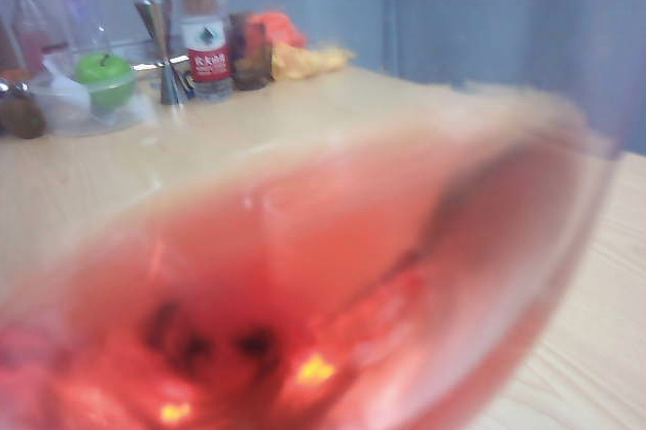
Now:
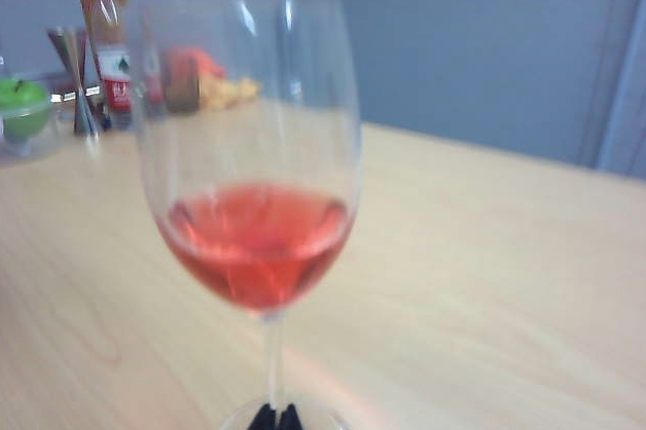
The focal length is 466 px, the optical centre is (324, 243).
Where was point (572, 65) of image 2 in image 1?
out of view
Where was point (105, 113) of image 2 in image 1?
[190, 82]
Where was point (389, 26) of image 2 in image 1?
out of view
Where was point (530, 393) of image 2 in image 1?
out of view
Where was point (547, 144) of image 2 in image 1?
out of view
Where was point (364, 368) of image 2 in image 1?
out of view
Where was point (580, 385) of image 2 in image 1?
out of view
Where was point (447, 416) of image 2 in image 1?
out of view
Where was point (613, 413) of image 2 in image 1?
out of view
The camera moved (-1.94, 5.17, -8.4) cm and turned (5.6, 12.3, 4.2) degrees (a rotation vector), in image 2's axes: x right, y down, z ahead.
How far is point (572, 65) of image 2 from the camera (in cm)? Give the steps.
In image 1: out of view, so can't triangulate
Estimated depth ≈ 161.8 cm
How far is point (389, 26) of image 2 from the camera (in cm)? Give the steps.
In image 1: out of view, so can't triangulate
Estimated depth ≈ 198.9 cm
